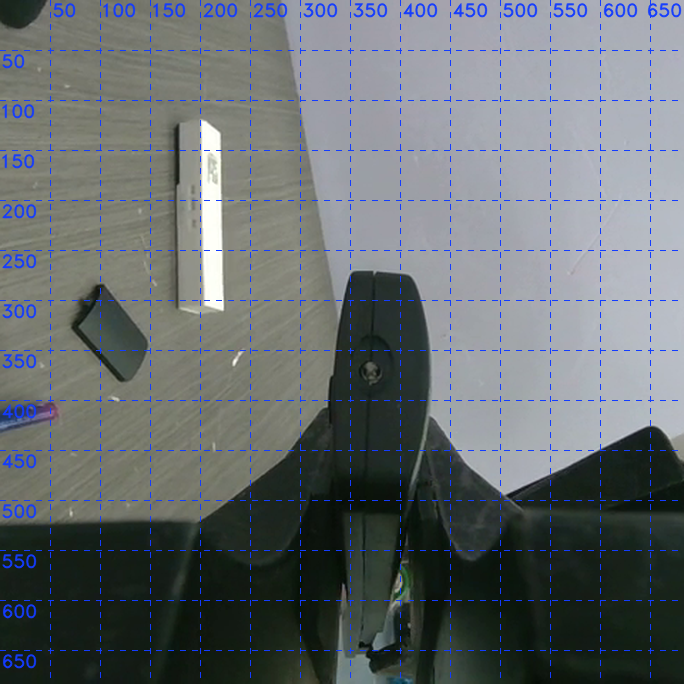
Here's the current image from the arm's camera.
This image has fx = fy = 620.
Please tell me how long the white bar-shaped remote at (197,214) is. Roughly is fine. 0.16 m
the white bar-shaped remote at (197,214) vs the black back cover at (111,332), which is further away the white bar-shaped remote
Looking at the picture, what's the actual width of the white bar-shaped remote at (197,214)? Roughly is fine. 0.04 m
